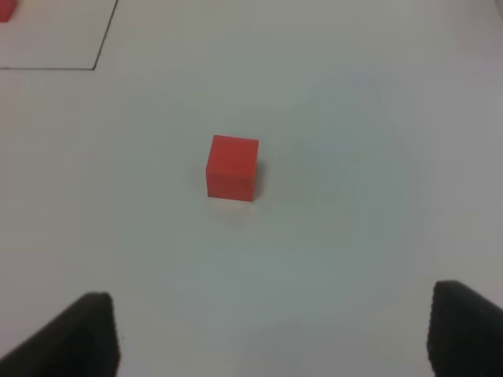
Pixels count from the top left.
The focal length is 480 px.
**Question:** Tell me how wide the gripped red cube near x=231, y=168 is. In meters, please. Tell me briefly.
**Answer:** Measured across, the gripped red cube near x=231, y=168 comes to 0.04 m.

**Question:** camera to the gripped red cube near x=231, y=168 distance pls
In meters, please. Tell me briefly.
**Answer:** The gripped red cube near x=231, y=168 is at a depth of 0.38 m.

